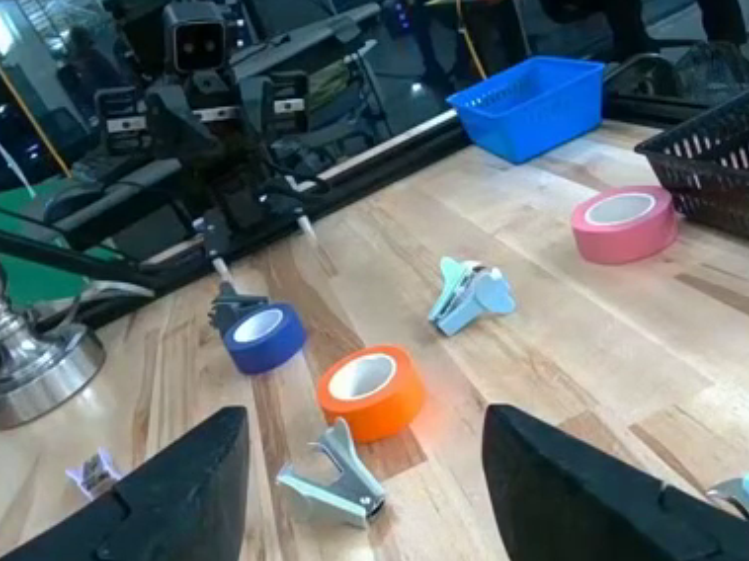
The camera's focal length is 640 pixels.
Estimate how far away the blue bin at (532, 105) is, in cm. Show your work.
Physical span: about 14.1 cm
Opposite edges: (470, 136), (601, 75)
Span in pixels = sqrt((601 - 470)^2 + (136 - 75)^2) = 145 px
Depth = focal length * physical span / span in pixels = 640 * 14.1 / 145 = 62.2 cm
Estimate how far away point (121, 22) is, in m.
0.565
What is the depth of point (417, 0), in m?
3.467
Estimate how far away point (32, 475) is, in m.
0.507
